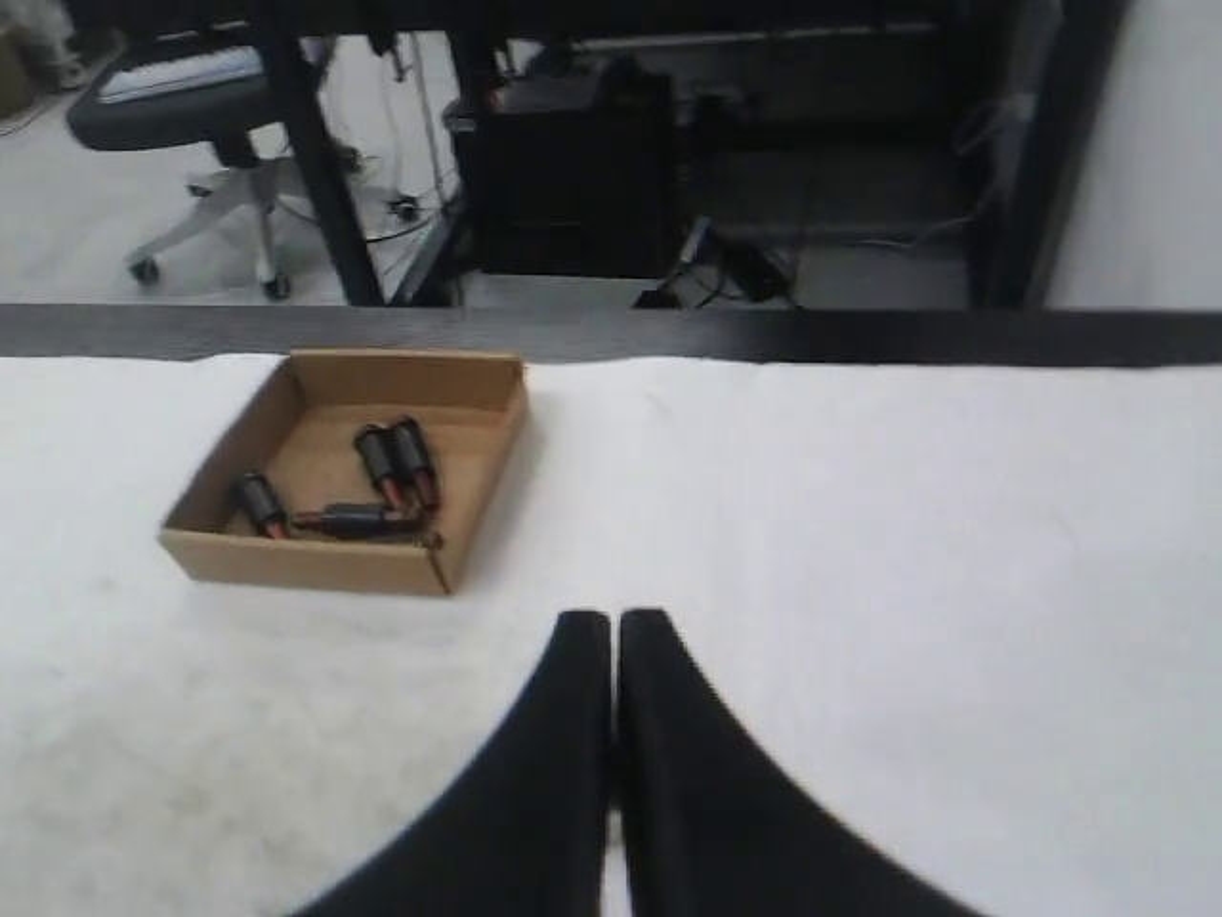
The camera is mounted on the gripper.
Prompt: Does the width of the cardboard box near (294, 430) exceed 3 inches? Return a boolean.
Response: True

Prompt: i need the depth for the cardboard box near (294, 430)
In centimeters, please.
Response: It's roughly 57.0 centimeters from the lens.

